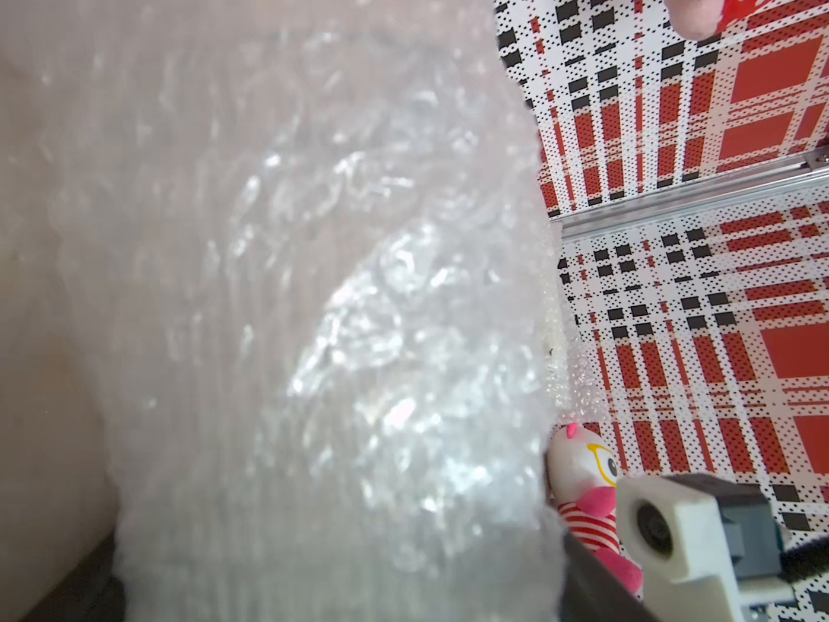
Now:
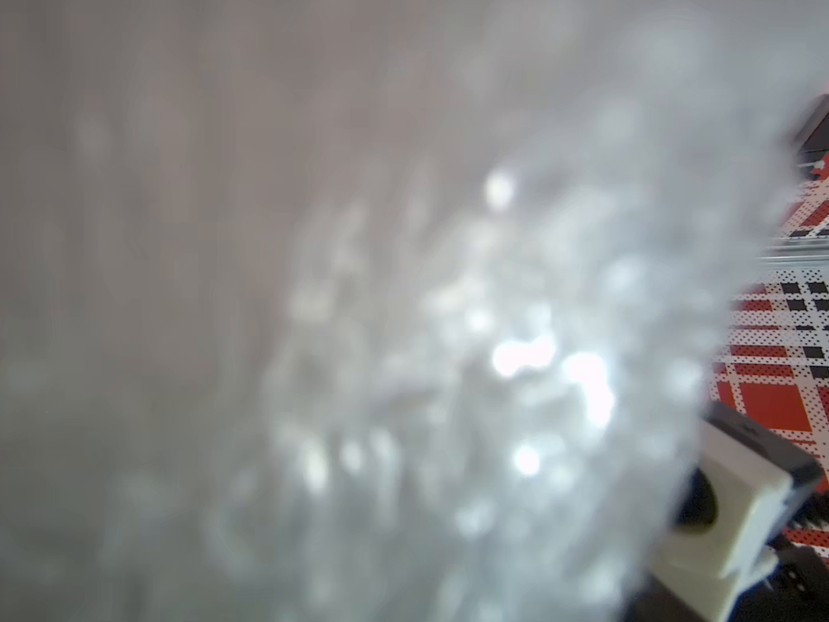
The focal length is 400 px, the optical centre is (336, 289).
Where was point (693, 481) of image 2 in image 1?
moved
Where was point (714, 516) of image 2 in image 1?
moved
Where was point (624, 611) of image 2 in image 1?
on the gripper
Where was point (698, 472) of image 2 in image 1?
moved
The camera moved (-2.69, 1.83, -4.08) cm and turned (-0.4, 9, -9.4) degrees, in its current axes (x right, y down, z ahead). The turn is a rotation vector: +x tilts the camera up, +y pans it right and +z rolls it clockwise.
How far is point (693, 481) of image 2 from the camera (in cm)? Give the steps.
Match in image 1: it moved, so can't triangulate
Depth by eye ≈ 11.8 cm
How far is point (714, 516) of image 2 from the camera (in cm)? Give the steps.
Match in image 1: it moved, so can't triangulate
Depth by eye ≈ 11.2 cm
